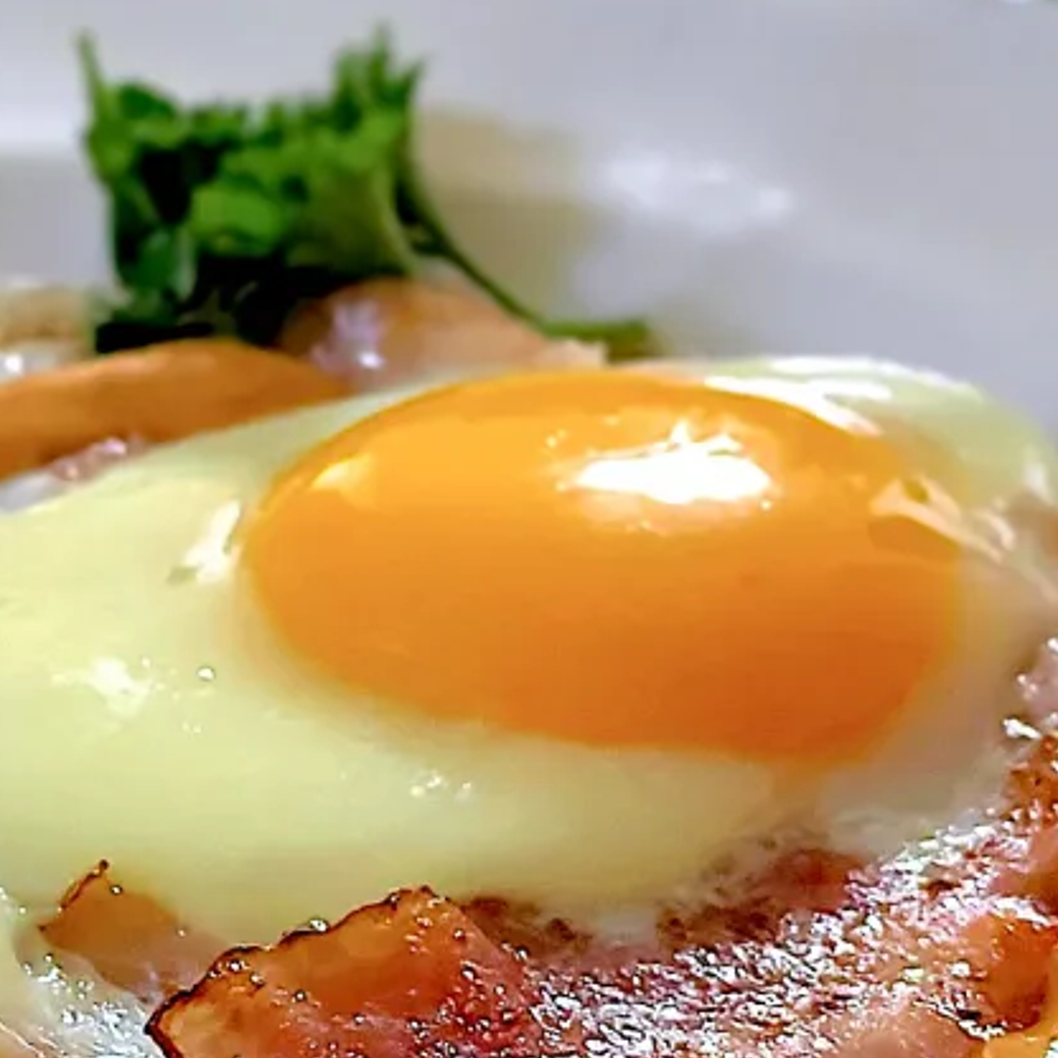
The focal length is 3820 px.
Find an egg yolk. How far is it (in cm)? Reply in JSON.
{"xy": [619, 565], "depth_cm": 21.3}
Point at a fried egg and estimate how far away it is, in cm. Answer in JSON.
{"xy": [474, 647], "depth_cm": 21.1}
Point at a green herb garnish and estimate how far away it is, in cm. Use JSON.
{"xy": [270, 207], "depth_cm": 26.0}
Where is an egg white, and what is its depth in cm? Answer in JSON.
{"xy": [321, 769], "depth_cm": 20.7}
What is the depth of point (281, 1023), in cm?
19.3
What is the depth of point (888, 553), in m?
0.216
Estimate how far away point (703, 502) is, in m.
0.216
